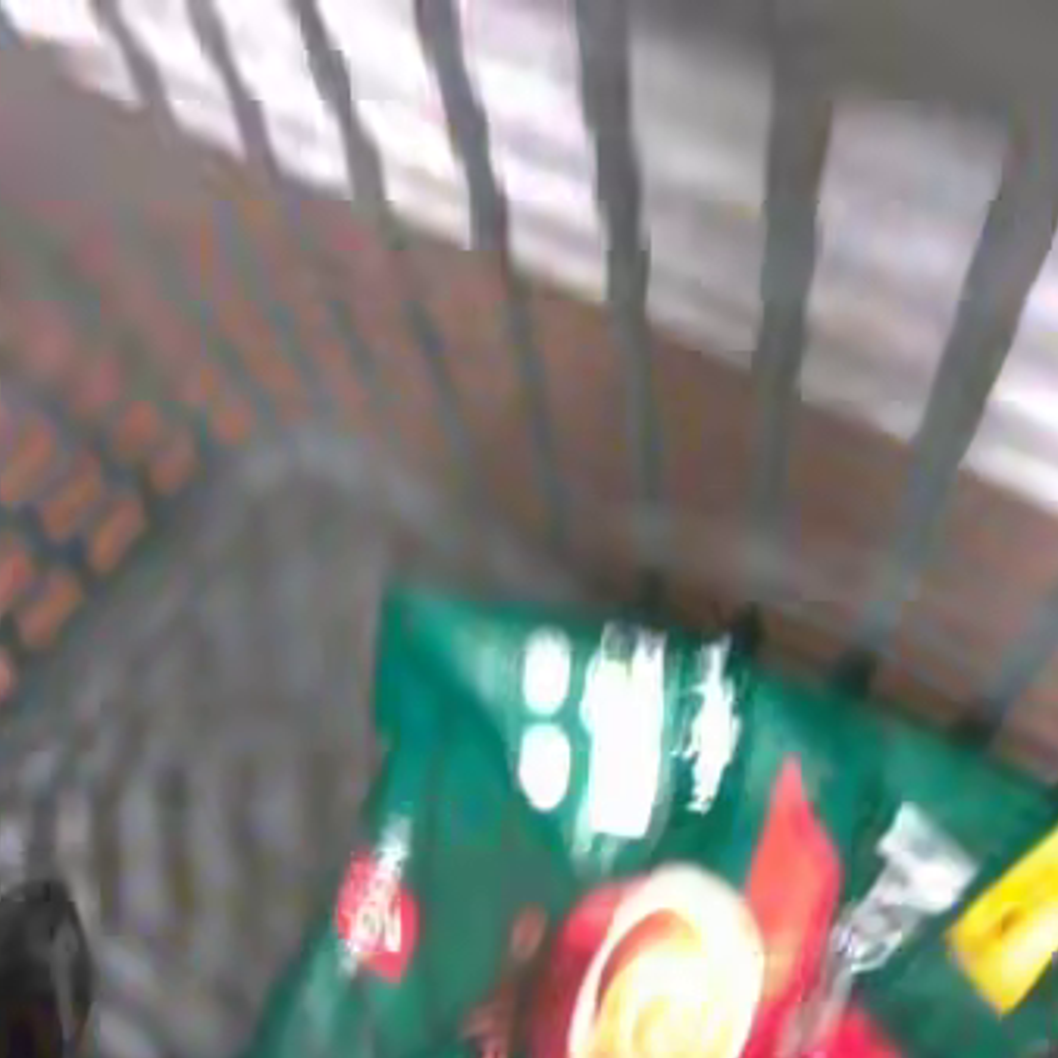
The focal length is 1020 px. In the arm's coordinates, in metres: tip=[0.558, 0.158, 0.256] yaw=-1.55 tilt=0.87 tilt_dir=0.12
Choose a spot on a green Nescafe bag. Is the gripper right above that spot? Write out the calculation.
Green Nescafe bag: at (696, 918)
Spot straight below the gripper: (670, 997)
Gap right in the picture ≈ 0.006 m
Gap up in the picture ≈ 0.018 m
Picture right, in the arm's axes = (cos(yaw), sin(yaw)) = (cos(-1.55), sin(-1.55)) = (0.021, -1.000)
Picture up, in the arm's axes = (-sin(yaw), cos(yaw)) = (1.000, 0.021)
Move = gap right * picture right + gap up * picture up = 0.006 * (0.021, -1.000) + 0.018 * (1.000, 0.021) = (0.018, -0.006) m
New position = tip + move = (0.558, 0.158) + (0.018, -0.006) = (0.576, 0.152) m
Length of the move = sqrt(0.018^2 + (-0.006)^2) = 0.019 m
Lined up (within 0.02 m)? 0.019 < 0.02, so yes
